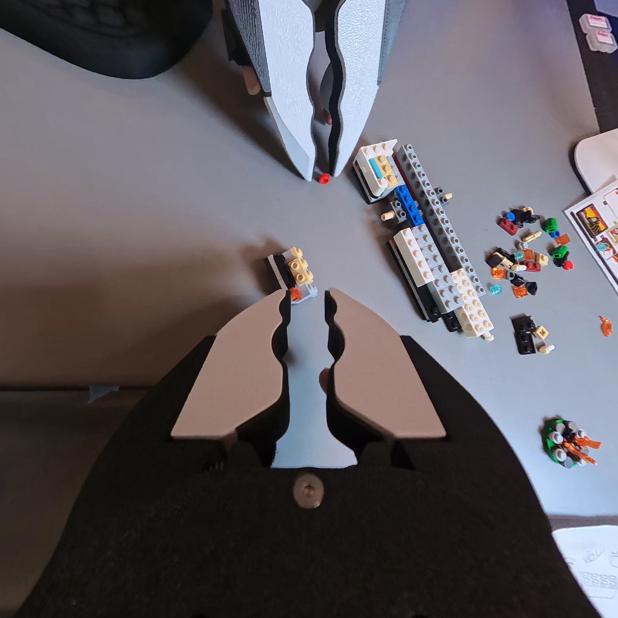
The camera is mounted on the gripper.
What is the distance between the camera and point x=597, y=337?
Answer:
Looks like 22.0 centimeters.
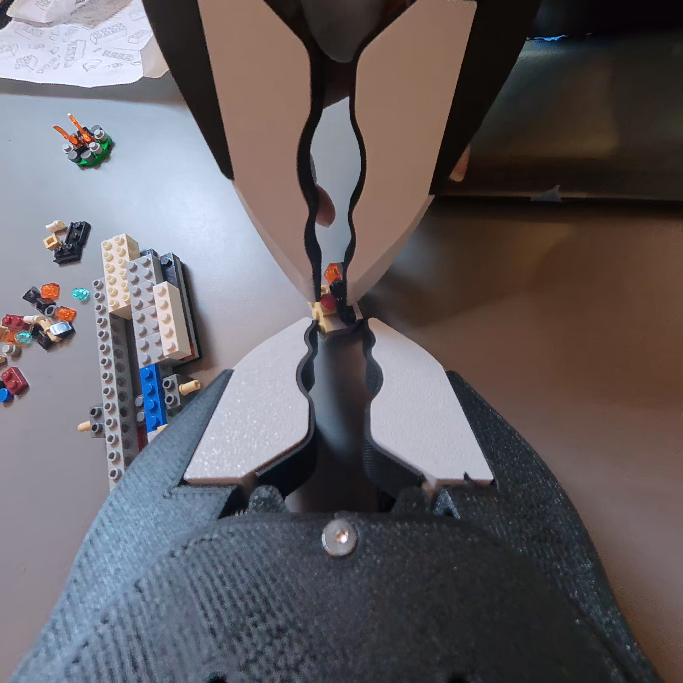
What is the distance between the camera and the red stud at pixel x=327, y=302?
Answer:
Looks like 13.5 centimeters.
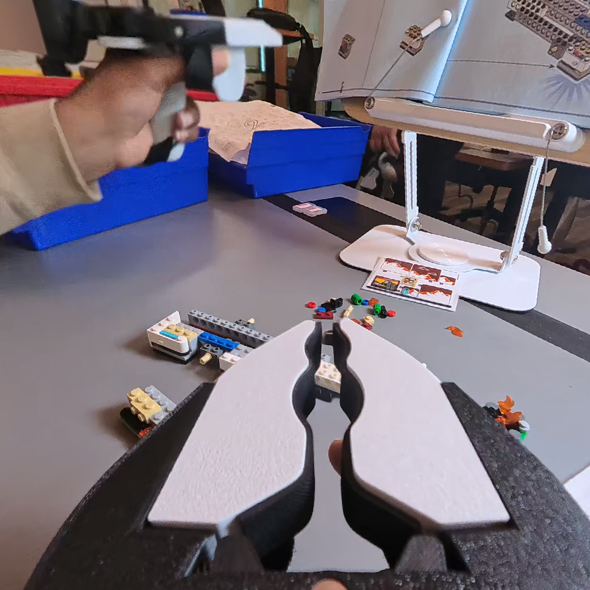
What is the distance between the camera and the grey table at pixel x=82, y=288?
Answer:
Looks like 37.7 centimeters.
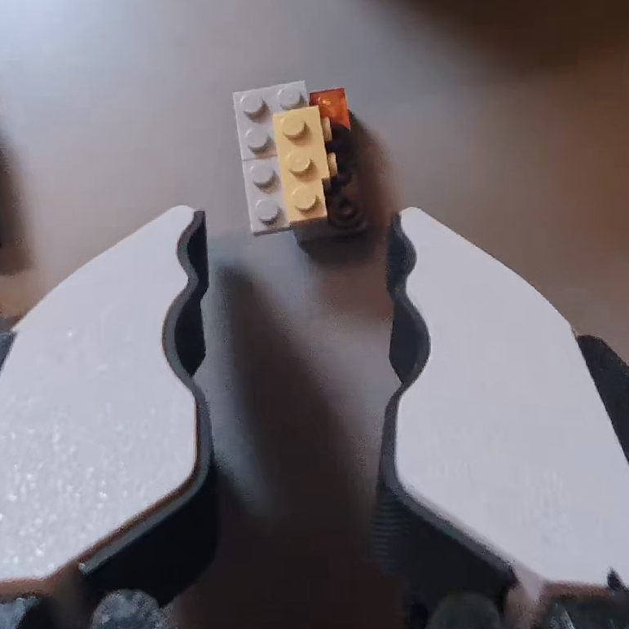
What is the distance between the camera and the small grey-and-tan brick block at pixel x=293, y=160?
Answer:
Looks like 13.1 centimeters.
